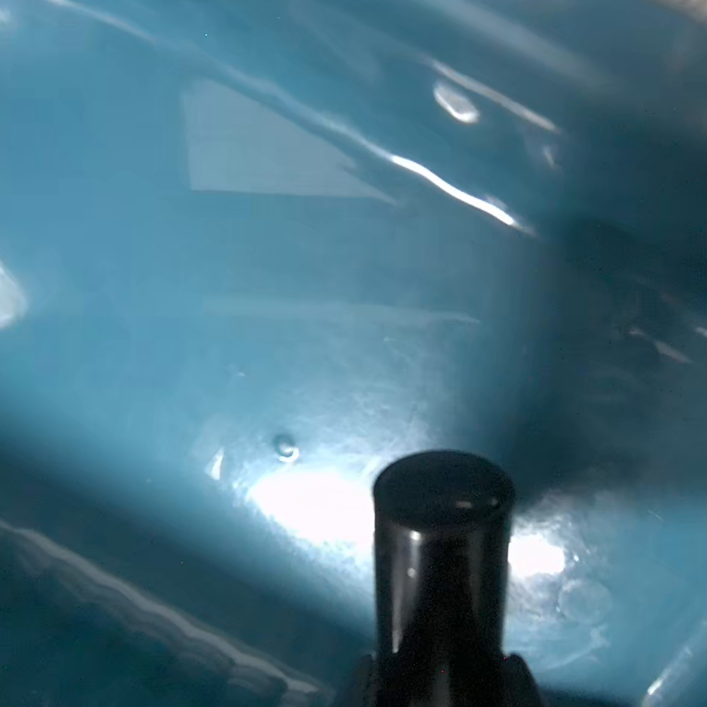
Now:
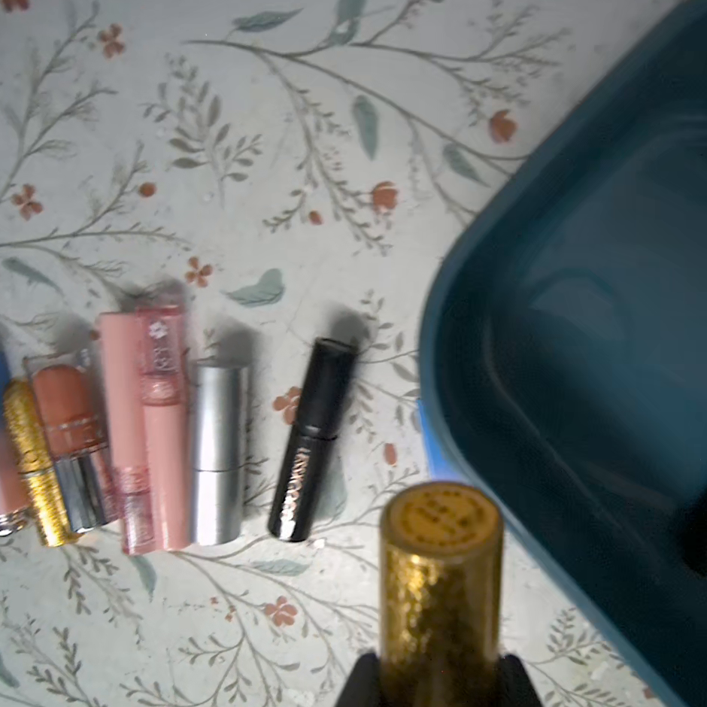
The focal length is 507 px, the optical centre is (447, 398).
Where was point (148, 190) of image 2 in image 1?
out of view
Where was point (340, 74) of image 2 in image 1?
out of view
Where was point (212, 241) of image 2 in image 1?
out of view
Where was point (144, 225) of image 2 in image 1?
out of view
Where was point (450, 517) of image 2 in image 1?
moved
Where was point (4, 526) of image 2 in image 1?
out of view
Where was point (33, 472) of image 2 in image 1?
out of view
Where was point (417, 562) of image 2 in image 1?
moved
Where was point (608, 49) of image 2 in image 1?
out of view
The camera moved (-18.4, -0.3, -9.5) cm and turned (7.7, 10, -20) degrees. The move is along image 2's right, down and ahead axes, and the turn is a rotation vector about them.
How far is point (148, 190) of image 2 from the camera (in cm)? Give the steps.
Same point in image 1: out of view, so can't triangulate
Depth by eye ≈ 21.7 cm
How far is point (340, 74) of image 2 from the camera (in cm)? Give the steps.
Same point in image 1: out of view, so can't triangulate
Depth by eye ≈ 20.1 cm
